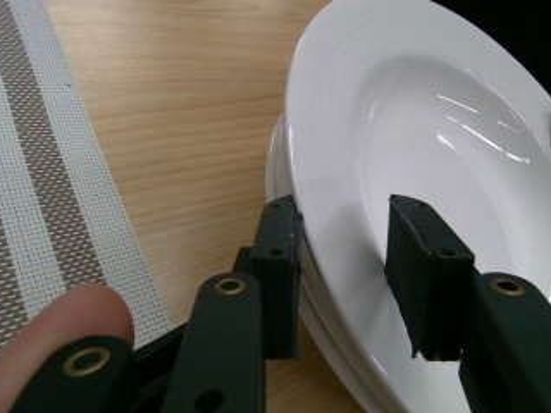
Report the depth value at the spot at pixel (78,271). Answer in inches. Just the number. 5.2
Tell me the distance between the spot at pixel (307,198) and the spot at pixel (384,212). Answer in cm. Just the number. 7.2
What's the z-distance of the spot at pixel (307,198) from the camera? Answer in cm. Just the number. 9.5
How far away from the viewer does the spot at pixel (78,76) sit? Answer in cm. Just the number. 17.9
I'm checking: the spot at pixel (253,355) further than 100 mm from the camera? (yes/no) no
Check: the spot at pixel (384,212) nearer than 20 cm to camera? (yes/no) yes
